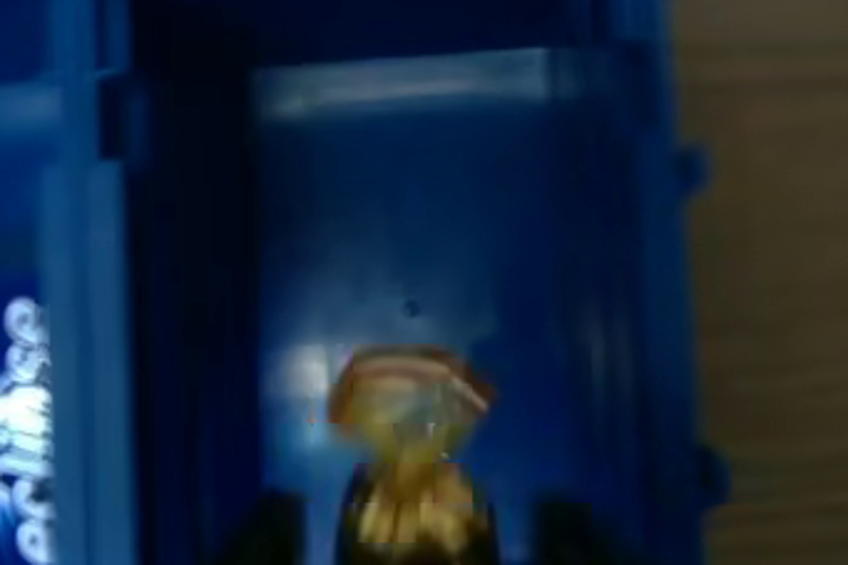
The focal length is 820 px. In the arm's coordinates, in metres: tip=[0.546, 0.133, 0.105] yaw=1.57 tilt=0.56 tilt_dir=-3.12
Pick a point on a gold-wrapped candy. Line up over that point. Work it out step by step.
Gold-wrapped candy: at (409, 439)
Where the gripper would land: (431, 491)
Offset right in the image ≈ -0.002 m
Offset up in the image ≈ 0.009 m
Image right, in the arm's axes = (cos(yaw), sin(yaw)) = (cos(1.57), sin(1.57)) = (0.001, 1.000)
Image up, in the arm's axes = (-sin(yaw), cos(yaw)) = (-1.000, 0.001)
Move = offset right · image right + offset up · image up = -0.002 · (0.001, 1.000) + 0.009 · (-1.000, 0.001) = (-0.009, -0.002) m
New position = tip + move = (0.546, 0.133) + (-0.009, -0.002) = (0.537, 0.131) m
Length of the move = √((-0.009)² + (-0.002)²) = 0.009 m
Already lined up (within 0.02 m)? 0.009 < 0.02, so yes
